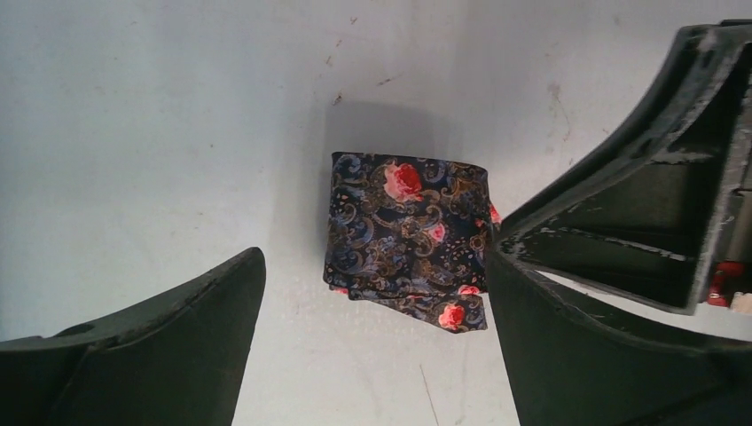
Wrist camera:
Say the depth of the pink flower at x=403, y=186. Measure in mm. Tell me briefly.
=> Looking through the camera, the pink flower at x=403, y=186 is about 188 millimeters away.
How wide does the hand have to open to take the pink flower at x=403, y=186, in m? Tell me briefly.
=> The estimated width of the pink flower at x=403, y=186 is 0.017 meters.
